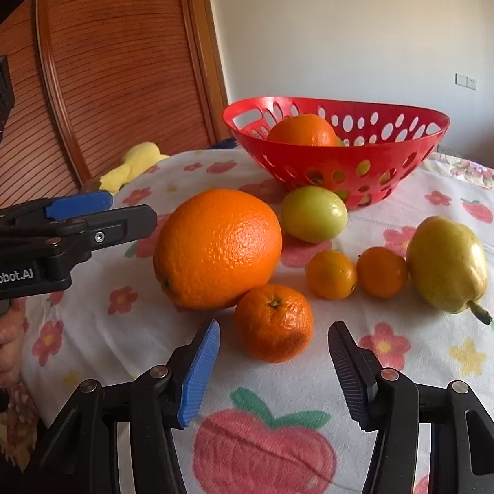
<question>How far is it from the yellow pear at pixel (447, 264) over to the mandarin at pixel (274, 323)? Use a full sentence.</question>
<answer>Measured point to point, the yellow pear at pixel (447, 264) and the mandarin at pixel (274, 323) are 110mm apart.</answer>
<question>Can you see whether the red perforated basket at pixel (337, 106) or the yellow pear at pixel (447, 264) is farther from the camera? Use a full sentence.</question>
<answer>Between the red perforated basket at pixel (337, 106) and the yellow pear at pixel (447, 264), the object deeper in the scene is the red perforated basket.</answer>
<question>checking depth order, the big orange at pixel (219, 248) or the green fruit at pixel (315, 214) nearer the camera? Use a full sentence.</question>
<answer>Between the big orange at pixel (219, 248) and the green fruit at pixel (315, 214), the one closer to the camera is the big orange.</answer>
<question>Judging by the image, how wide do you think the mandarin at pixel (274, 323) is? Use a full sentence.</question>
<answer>The mandarin at pixel (274, 323) is approximately 43mm in width.</answer>
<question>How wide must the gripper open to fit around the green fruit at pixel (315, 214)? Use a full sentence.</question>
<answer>The real width of the green fruit at pixel (315, 214) is roughly 56mm.</answer>
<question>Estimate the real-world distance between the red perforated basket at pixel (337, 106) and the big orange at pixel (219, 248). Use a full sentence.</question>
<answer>Taking depth into account, the red perforated basket at pixel (337, 106) and the big orange at pixel (219, 248) are 314mm apart.</answer>
